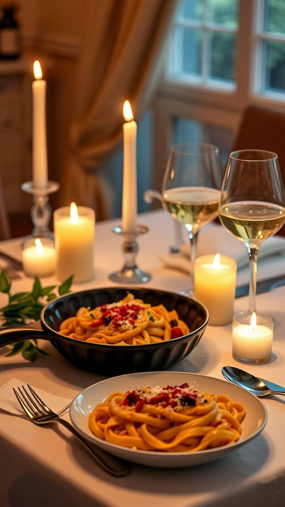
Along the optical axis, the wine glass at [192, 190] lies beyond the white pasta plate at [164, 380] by 34.4 cm.
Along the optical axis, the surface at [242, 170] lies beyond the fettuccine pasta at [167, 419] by 23.4 cm.
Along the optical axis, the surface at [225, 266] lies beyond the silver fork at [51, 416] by 29.9 cm.
